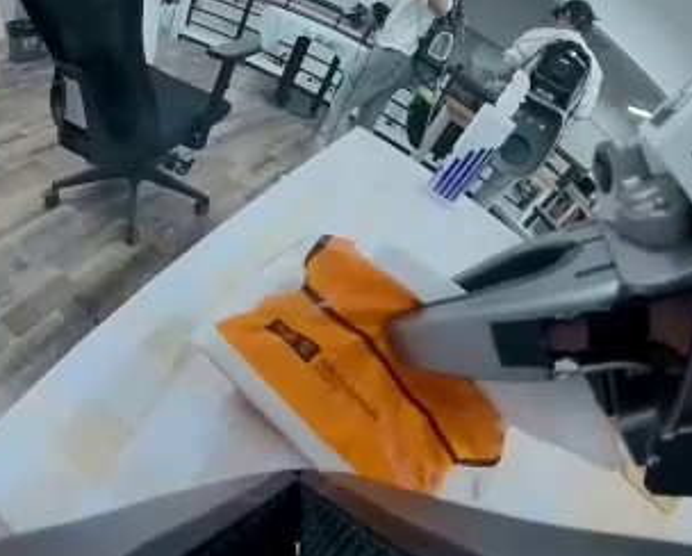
[request] quick check: the point at 410,238 or the point at 511,336 closer to cam? Return JSON.
[reply] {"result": "point at 511,336"}
[request] quick check: the point at 171,306 or the point at 465,183 closer to cam? Return JSON.
[reply] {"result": "point at 171,306"}
[request] quick check: the point at 185,87 or the point at 37,361 closer to cam? Return JSON.
[reply] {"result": "point at 37,361"}
[request] Checking: how far is the point at 139,324 from my camera right now? I need it in inches. Return JSON.
[reply] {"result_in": 7}
[request] Estimate the true distance between the point at 511,336 and the point at 37,361. I need it in inches. Return JSON.
[reply] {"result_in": 42}
